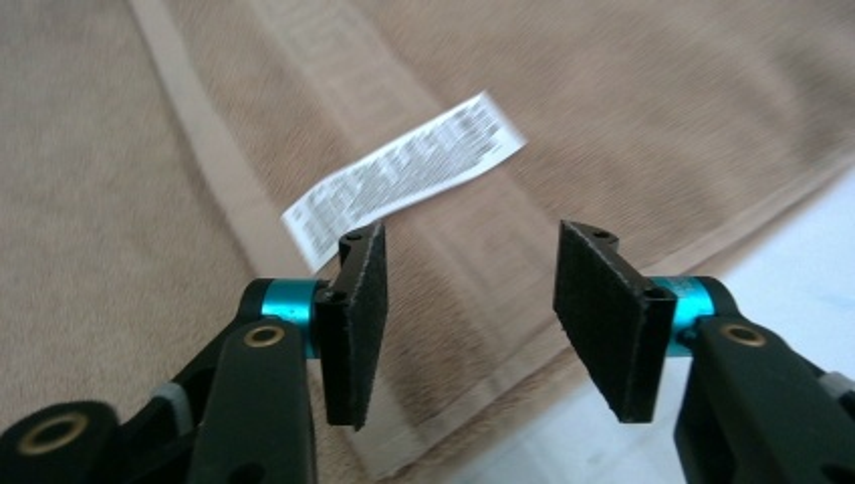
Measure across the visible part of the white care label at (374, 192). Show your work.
Actual span ≈ 10.2 cm
Edge pixels: (295, 239), (504, 117)
Apparent span = √((504 - 295)² + (239 - 117)²) = 242 px
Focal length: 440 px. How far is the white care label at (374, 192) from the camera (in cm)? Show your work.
Depth = focal length · actual span / apparent span = 440 · 10.2 / 242 = 18.5 cm
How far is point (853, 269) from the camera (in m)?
0.150
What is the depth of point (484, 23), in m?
0.221
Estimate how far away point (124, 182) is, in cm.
18.9
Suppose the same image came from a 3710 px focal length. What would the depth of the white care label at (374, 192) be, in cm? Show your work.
Depth = focal length · actual span / apparent span = 3710 · 10.2 / 242 = 156.4 cm
